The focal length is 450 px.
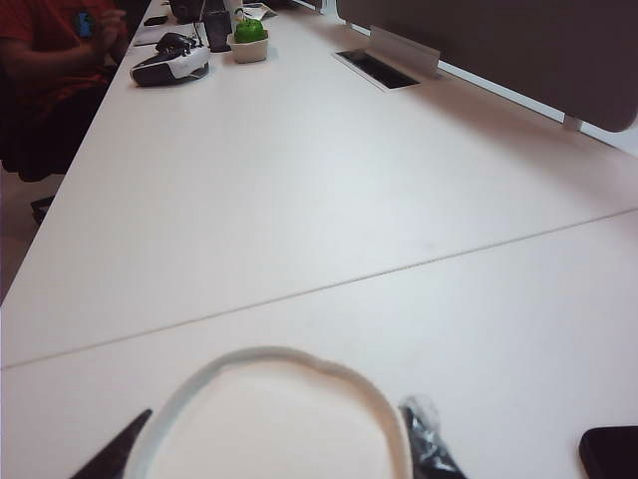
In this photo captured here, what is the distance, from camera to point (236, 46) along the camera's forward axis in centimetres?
113.1

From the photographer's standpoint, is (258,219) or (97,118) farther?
(97,118)

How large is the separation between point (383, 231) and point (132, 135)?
0.534 metres

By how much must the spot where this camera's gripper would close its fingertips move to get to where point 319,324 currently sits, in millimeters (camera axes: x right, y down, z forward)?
(5, 32, 264)

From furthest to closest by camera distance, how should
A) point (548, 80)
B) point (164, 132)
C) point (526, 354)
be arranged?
point (164, 132), point (548, 80), point (526, 354)

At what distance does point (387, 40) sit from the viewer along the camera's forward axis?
104.9 cm

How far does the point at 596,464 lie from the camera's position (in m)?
0.244

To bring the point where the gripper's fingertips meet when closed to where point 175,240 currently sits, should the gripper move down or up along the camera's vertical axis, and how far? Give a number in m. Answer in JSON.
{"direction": "up", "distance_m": 0.034}

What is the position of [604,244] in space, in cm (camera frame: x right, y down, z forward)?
(25.2, 0.6, 41.0)

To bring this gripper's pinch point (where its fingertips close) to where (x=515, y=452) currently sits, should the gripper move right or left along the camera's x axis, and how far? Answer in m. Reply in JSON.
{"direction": "right", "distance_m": 0.119}

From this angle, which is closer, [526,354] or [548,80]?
[526,354]

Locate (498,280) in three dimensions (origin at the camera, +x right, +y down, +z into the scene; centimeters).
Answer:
(14.7, 3.6, 38.3)

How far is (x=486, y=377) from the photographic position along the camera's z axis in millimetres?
305

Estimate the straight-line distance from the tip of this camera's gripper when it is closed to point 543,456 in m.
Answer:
0.227

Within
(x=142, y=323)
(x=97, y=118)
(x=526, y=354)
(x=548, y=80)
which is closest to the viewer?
(x=526, y=354)

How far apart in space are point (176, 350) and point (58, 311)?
0.447ft

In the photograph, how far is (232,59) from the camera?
3.963 feet

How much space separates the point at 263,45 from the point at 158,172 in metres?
0.642

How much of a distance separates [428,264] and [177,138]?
1.689 ft

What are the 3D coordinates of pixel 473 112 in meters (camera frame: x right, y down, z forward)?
(0.233, -0.198, 0.716)

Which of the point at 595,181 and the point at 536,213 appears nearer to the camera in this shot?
the point at 536,213

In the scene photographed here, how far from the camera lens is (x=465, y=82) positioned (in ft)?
2.783

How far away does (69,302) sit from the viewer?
16.37 inches

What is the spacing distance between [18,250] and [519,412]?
199.1cm

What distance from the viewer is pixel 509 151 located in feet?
1.926

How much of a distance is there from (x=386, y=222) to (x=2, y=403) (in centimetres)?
36.0

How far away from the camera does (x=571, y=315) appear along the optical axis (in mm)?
345
